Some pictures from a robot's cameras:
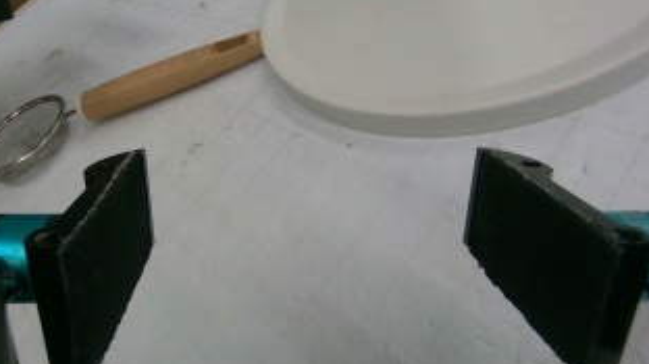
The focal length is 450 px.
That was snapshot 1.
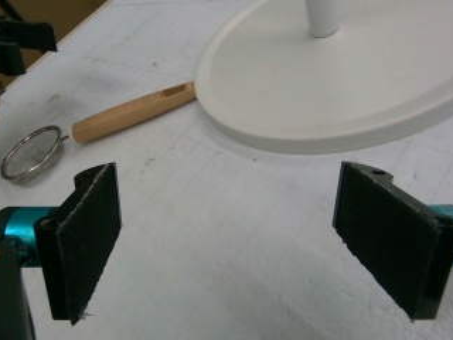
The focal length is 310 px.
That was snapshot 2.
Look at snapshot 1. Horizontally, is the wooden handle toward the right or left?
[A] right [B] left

B

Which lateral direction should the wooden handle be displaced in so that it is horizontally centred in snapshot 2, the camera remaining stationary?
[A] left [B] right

B

